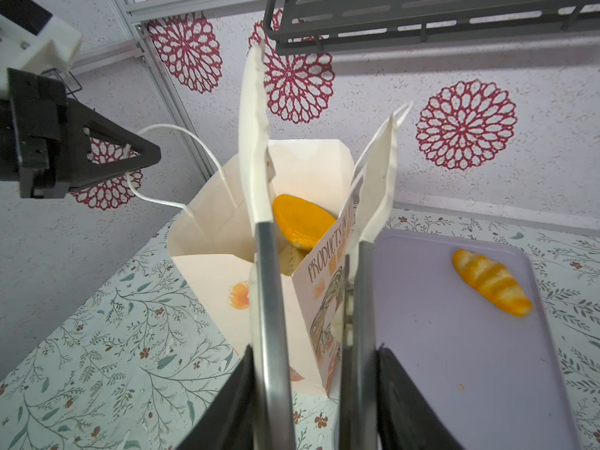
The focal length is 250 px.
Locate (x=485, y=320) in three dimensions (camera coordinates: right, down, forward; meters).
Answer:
(0.289, 0.139, 0.372)

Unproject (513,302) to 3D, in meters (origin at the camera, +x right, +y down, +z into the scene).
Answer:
(0.323, 0.109, 0.357)

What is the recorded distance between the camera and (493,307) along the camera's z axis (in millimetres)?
381

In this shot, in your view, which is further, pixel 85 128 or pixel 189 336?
pixel 189 336

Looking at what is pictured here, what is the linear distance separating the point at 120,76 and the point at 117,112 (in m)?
0.079

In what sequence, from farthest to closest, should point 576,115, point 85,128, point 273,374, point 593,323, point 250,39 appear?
1. point 250,39
2. point 576,115
3. point 593,323
4. point 85,128
5. point 273,374

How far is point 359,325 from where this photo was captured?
8.6 cm

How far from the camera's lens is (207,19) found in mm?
558

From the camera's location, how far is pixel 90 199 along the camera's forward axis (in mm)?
630

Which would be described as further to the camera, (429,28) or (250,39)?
(250,39)

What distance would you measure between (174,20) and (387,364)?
773 mm

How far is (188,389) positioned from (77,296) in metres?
0.428

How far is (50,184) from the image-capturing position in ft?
0.737

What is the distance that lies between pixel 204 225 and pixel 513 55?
0.513 m

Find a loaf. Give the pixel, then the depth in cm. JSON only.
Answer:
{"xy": [302, 220], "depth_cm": 35.5}

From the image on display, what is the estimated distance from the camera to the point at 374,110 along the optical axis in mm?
519

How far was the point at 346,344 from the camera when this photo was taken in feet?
0.282

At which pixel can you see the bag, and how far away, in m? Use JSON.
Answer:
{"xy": [212, 272], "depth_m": 0.224}

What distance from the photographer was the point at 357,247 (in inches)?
3.93

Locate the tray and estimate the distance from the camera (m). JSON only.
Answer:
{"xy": [450, 351], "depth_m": 0.356}
